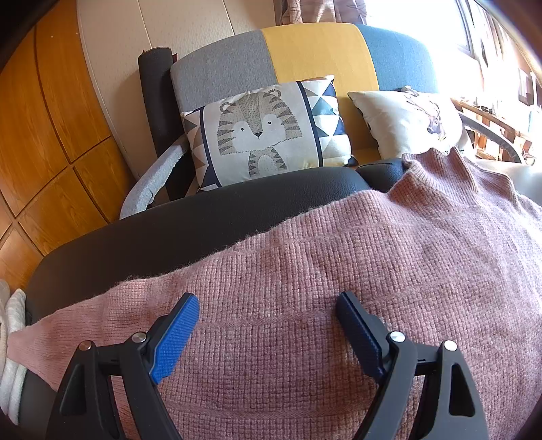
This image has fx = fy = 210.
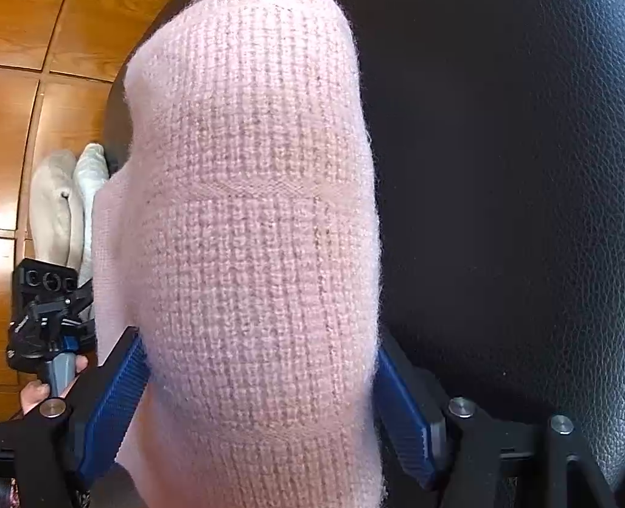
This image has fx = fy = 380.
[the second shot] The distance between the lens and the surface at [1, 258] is 0.642 metres.
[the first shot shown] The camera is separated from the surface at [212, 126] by 0.534 metres.
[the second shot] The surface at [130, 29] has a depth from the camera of 0.756 metres.
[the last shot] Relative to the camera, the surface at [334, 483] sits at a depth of 0.097 metres.
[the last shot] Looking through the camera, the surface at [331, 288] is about 0.097 metres away.
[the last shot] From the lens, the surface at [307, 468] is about 0.095 metres away.
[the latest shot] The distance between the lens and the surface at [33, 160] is 0.665 metres.
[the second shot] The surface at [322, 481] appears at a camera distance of 0.096 metres.
